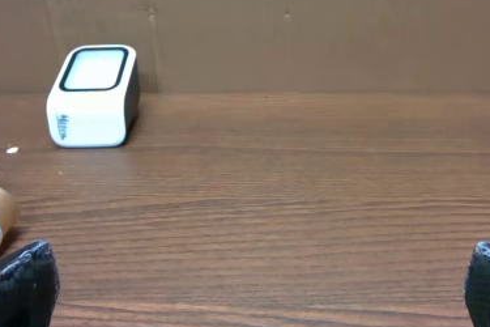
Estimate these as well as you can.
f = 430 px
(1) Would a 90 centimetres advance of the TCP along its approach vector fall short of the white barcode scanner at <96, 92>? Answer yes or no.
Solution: No
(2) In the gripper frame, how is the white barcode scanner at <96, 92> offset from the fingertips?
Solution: 19.3 centimetres left / 11.6 centimetres down / 38.5 centimetres forward
